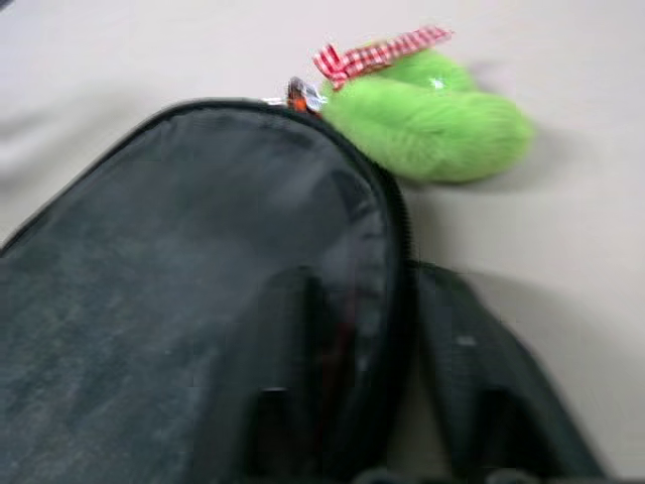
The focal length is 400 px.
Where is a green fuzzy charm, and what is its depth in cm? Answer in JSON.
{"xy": [429, 112], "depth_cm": 11.6}
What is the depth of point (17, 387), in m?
0.12
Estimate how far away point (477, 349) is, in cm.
6.7
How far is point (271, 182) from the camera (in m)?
0.13
